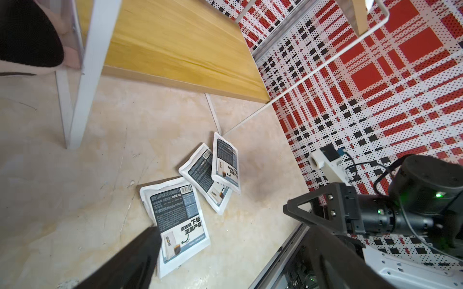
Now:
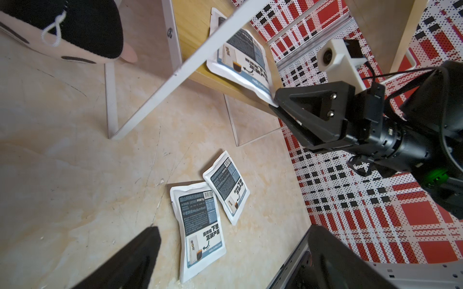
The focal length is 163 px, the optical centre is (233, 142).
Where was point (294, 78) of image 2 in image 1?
[284, 54]
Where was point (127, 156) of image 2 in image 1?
[90, 164]
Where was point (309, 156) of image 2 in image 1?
[307, 135]
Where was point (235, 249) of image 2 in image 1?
[222, 238]
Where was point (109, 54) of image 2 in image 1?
[47, 64]
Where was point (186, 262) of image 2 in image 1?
[162, 258]
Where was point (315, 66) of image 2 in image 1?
[303, 38]
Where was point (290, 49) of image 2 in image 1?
[275, 24]
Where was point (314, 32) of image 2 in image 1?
[298, 0]
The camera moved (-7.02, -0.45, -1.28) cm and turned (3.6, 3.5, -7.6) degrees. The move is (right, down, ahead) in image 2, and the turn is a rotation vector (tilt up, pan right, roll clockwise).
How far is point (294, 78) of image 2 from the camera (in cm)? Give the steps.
In image 1: (284, 54)
Lens distortion: small, but non-square pixels can throw off triangulation
Depth by eye ≈ 81.3 cm
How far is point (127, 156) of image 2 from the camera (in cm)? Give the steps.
In image 1: (90, 164)
Lens distortion: small
Corrected for the turn = (90, 164) rotated by (-3.6, -3.5, 7.6) degrees = (68, 155)
Disparity in x = 68 - 127 = -59 px
Pixels from centre = 68 - 233 = -165 px
Depth = (focal length * move right - pixels from centre * move ahead) / disparity = (163 * (-7.02) - (-165) * (-1.28)) / (-59) = (-1144.26 - 211.2) / (-59) = -1355.46 / (-59) = 23.0 cm
